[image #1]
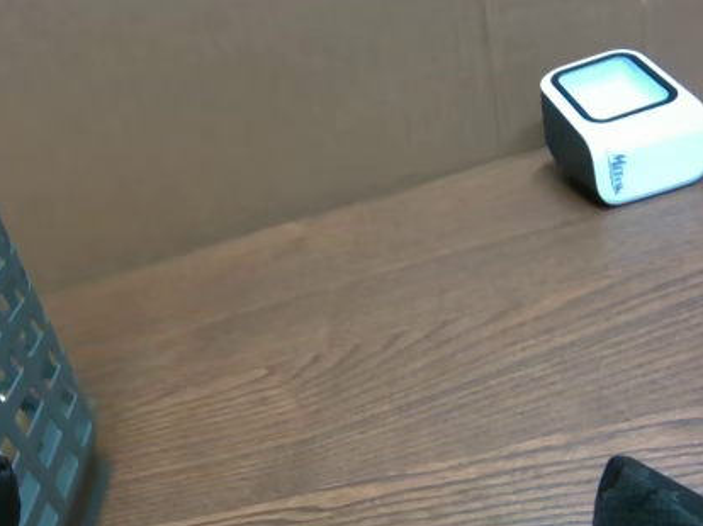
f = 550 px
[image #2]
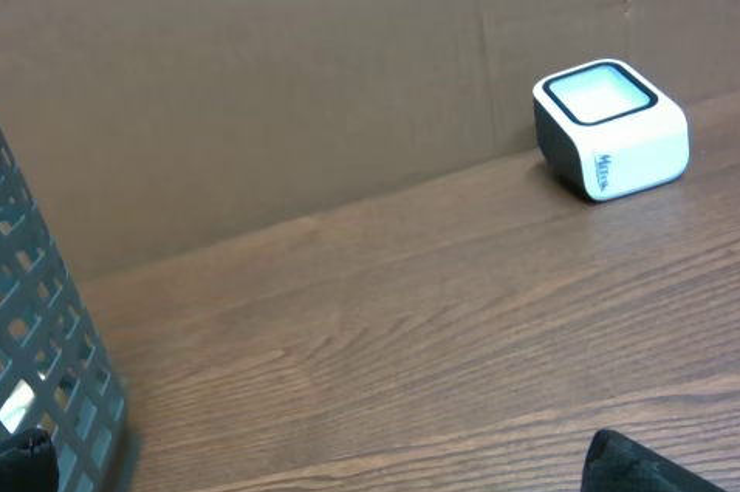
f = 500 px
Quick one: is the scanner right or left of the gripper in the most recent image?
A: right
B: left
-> A
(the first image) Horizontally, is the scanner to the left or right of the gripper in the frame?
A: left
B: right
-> B
